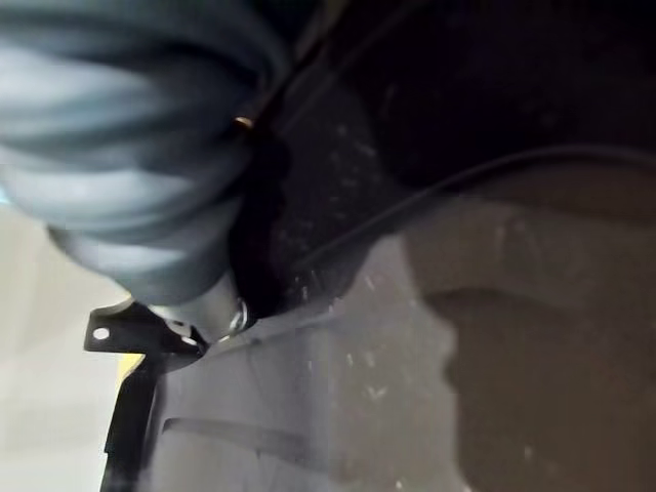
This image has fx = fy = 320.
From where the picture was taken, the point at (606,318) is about 7 cm away.
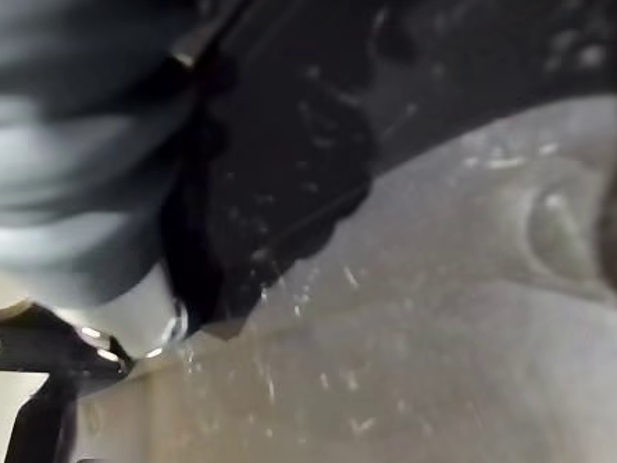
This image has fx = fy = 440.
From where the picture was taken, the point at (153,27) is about 7 cm away.
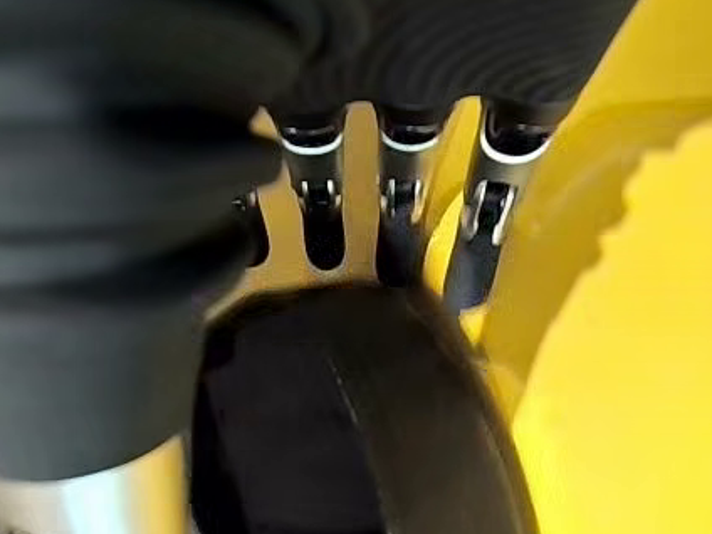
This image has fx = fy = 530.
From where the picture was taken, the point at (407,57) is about 8 cm away.
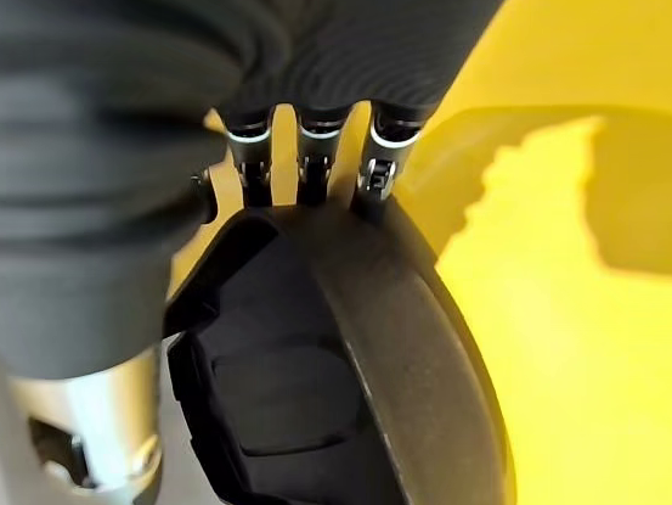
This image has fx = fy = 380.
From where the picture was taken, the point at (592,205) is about 14 cm away.
